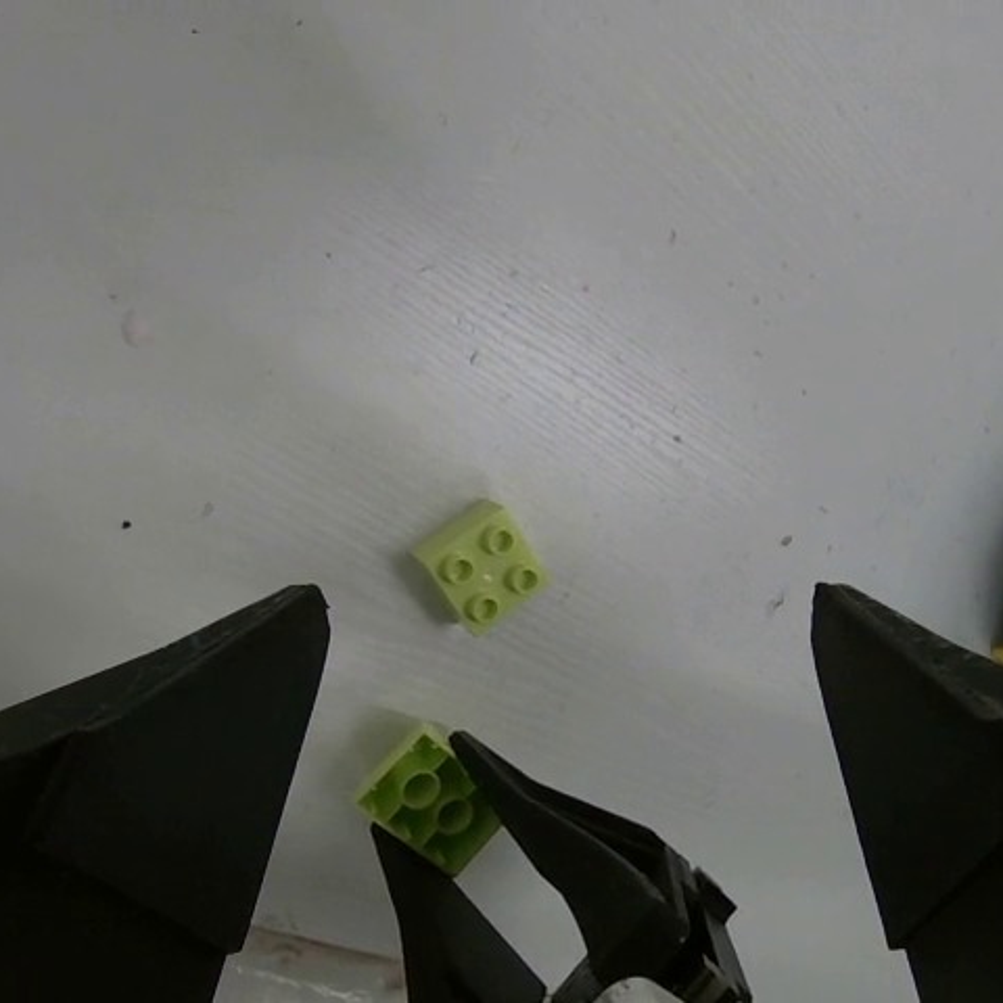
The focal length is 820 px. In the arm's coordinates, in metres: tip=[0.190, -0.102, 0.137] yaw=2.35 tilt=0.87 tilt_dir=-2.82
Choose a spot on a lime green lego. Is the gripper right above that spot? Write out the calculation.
Lime green lego: pixel (479, 558)
Going straight down, the gripper lands at: (391, 515)
Offset right in the image: about 0.023 m
Offset up in the image: about -0.013 m
Image right, in the arm's axes = (cos(yaw), sin(yaw)) = (cos(2.35), sin(2.35)) = (-0.703, 0.711)
Image up, in the arm's axes = (-sin(yaw), cos(yaw)) = (-0.711, -0.703)
Move = offset right * image right + offset up * image up = 0.023 * (-0.703, 0.711) + (-0.013) * (-0.711, -0.703) = (-0.007, 0.025) m
Goal = tip + move = (0.190, -0.102) + (-0.007, 0.025) = (0.183, -0.077) m
Length of the move = sqrt((-0.007)^2 + 0.025^2) = 0.026 m
Lined up (within 0.02 m)? 0.026 >= 0.02, so no
